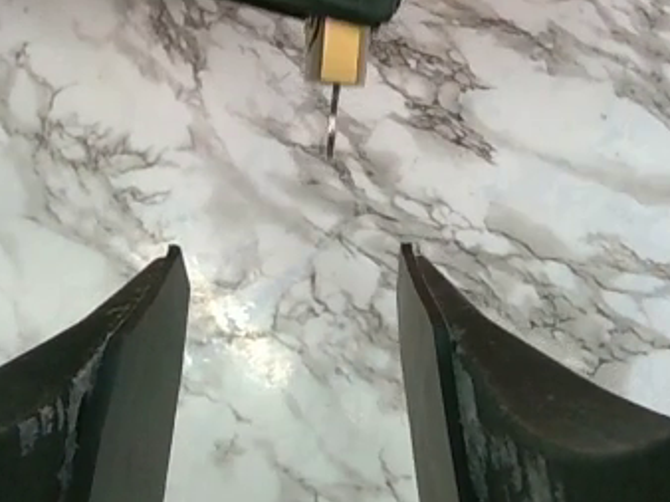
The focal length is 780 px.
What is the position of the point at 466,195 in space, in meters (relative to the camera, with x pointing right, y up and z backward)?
(0.082, 0.035, -0.484)

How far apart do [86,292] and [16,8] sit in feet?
0.79

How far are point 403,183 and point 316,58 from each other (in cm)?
34.1

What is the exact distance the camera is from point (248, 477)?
42.3 centimetres

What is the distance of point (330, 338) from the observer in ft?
1.48

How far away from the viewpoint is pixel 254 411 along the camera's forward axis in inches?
17.19

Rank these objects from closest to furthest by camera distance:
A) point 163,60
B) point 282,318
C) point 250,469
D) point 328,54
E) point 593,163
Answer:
point 328,54
point 250,469
point 282,318
point 593,163
point 163,60

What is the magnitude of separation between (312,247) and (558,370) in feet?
1.26

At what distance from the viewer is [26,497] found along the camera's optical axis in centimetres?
7.3

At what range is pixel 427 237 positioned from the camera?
1.555ft

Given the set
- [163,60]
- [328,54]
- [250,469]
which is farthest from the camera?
[163,60]

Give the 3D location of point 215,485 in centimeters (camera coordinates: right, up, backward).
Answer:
(-6.3, -12.2, -42.2)

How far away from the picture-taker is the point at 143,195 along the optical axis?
493 mm

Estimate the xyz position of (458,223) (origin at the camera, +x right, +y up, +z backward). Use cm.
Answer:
(7.5, 1.8, -47.7)

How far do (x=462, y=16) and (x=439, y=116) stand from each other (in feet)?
0.28

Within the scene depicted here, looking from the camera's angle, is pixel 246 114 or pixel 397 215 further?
pixel 246 114

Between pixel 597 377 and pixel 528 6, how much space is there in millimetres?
263

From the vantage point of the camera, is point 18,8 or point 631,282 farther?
point 18,8

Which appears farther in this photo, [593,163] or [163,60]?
[163,60]

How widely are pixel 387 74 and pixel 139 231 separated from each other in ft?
0.64

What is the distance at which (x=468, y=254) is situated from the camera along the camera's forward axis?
1.536 feet

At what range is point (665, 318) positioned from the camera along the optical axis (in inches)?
17.64

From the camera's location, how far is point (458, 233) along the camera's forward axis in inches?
18.68
